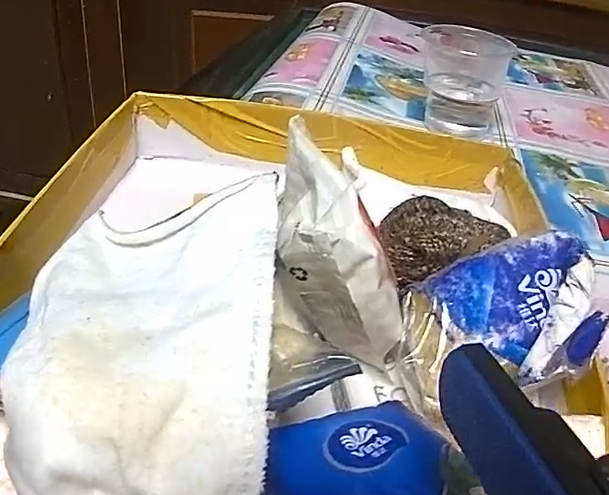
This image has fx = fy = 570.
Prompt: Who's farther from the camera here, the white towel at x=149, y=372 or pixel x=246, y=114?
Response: Pixel x=246, y=114.

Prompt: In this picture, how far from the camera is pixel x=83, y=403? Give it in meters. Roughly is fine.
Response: Approximately 0.12 meters.

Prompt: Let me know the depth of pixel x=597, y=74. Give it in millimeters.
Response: Approximately 617 millimeters.

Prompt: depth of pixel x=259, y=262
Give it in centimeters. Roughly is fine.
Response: Approximately 16 centimeters.

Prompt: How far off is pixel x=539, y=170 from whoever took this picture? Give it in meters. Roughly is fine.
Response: Approximately 0.40 meters.

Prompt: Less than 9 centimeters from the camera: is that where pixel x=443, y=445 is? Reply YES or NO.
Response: NO.

